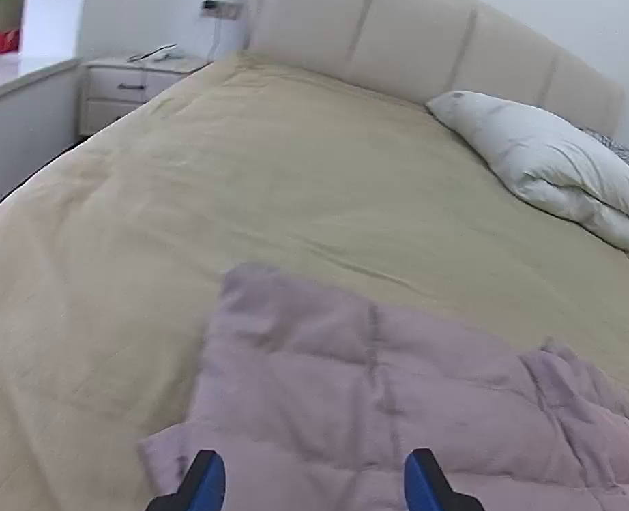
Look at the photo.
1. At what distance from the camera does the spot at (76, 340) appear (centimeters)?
Approximately 28 centimeters
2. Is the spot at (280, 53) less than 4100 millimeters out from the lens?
Yep
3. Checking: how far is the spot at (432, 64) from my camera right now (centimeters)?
Approximately 166 centimeters
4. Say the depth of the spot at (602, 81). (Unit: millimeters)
Approximately 1645 millimeters
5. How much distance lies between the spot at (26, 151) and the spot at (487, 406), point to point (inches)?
Approximately 67 inches
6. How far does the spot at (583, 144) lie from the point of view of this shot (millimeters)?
Approximately 1039 millimeters
